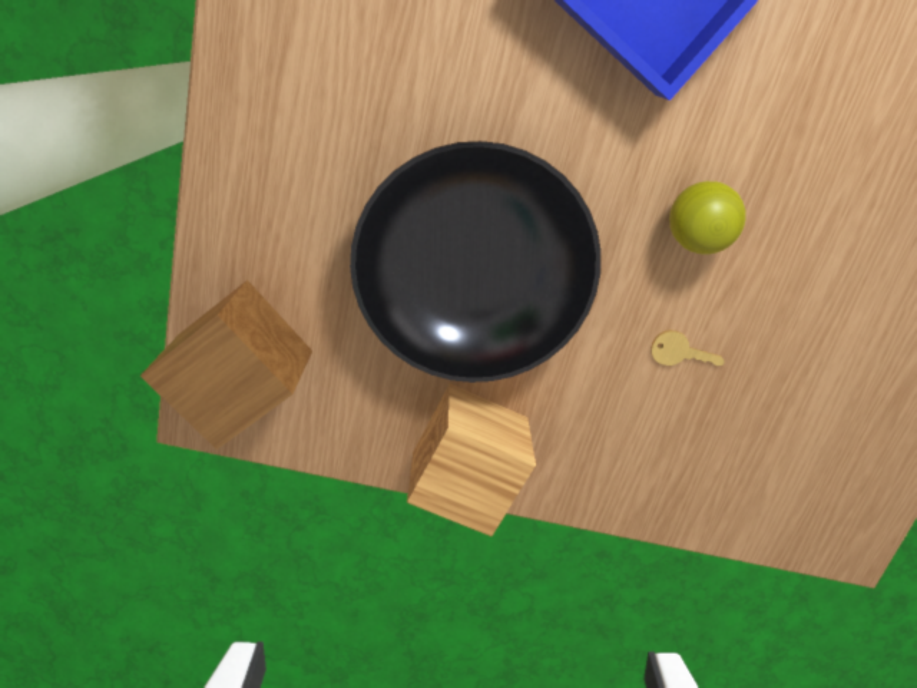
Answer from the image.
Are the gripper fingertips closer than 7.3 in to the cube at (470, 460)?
no

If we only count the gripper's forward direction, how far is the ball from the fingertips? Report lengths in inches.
11.3

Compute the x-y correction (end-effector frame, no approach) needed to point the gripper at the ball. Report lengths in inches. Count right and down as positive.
[5.0, -0.3]

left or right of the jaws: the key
right

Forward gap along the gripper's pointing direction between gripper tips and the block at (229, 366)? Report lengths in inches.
10.4

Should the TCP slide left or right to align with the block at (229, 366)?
left

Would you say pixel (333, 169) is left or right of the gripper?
left

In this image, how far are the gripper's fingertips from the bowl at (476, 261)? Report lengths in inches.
12.6

